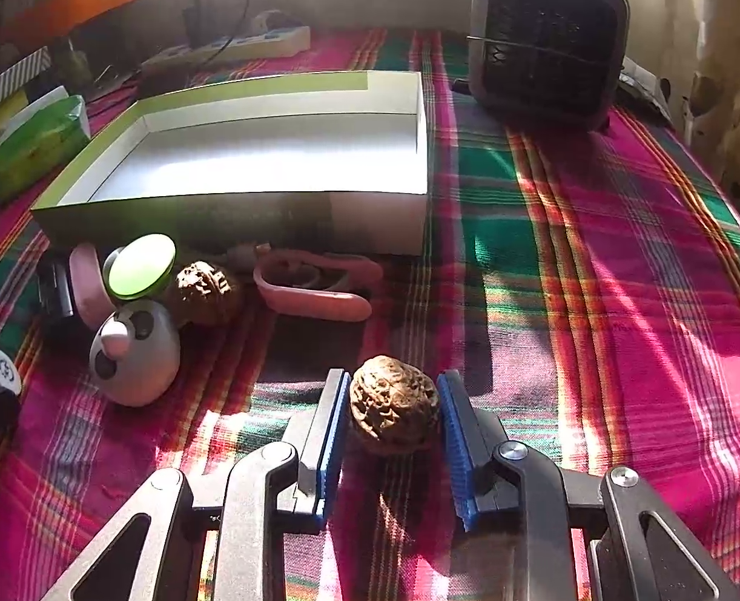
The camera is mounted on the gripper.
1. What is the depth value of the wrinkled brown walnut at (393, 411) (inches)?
4.0
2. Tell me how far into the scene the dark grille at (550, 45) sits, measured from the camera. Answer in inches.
7.5
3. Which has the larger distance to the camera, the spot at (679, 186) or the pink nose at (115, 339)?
spot at (679, 186)
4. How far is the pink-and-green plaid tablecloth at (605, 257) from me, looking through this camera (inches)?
6.4
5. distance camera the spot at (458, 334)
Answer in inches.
5.6
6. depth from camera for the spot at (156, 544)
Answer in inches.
2.0
